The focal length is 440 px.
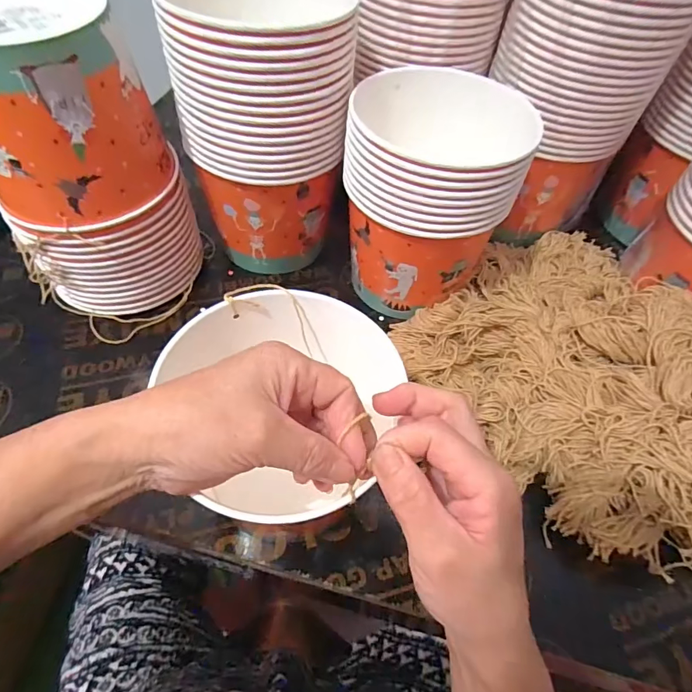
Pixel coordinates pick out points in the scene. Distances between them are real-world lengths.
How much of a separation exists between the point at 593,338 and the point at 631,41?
26.3cm

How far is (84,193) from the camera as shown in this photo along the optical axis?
0.371m

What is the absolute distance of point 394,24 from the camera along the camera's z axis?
435 millimetres

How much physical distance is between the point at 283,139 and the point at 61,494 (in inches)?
13.18

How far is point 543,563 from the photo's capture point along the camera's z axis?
0.388 metres

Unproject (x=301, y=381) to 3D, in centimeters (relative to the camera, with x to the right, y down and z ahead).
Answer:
(-2.3, 1.8, 22.8)

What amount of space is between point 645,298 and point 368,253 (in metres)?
0.261

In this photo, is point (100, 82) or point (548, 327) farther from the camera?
point (548, 327)

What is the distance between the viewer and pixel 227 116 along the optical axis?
380 mm

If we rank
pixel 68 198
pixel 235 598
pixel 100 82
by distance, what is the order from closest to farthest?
pixel 100 82 < pixel 68 198 < pixel 235 598

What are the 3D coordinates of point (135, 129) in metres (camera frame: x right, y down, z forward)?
(-0.177, -0.182, 0.374)

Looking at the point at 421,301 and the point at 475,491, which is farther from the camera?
the point at 421,301

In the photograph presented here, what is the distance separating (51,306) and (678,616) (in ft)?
2.105

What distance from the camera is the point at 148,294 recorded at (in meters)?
0.477

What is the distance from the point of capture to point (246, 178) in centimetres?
41.6

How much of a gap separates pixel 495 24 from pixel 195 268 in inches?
16.03

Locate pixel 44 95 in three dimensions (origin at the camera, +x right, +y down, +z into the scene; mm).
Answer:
(-212, -176, 314)

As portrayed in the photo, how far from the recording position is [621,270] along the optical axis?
1.717ft

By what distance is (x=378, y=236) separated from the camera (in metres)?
0.416

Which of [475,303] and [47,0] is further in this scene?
[475,303]

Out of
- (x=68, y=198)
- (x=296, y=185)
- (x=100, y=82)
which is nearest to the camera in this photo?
(x=100, y=82)

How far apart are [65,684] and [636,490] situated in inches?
24.48

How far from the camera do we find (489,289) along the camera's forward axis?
0.499 metres
